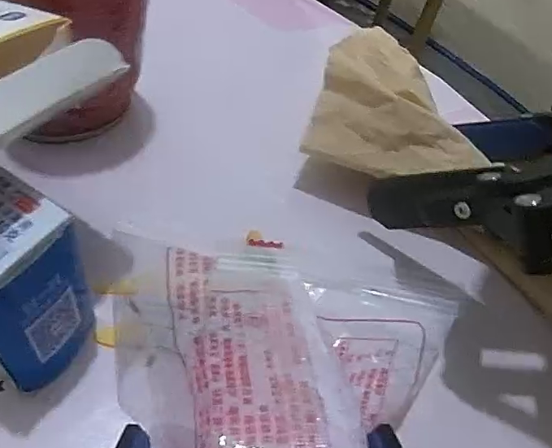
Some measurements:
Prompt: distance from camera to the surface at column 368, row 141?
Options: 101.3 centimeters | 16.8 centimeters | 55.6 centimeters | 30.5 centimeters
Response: 16.8 centimeters

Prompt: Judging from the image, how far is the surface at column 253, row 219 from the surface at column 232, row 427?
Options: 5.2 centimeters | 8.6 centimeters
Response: 8.6 centimeters

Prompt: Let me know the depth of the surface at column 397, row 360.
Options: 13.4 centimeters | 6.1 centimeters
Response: 13.4 centimeters

